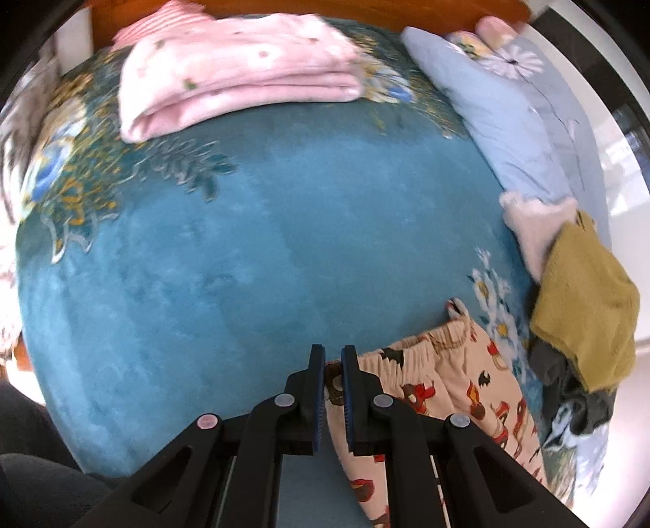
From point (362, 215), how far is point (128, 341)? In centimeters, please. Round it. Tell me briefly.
27 centimetres

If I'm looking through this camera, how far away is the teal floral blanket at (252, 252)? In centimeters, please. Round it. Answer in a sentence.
The teal floral blanket at (252, 252) sits about 23 centimetres away.

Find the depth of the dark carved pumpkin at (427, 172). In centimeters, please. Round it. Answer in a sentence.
I don't see the dark carved pumpkin anywhere in the frame.

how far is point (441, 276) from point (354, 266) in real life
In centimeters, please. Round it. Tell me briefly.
Best guess: 11 centimetres.

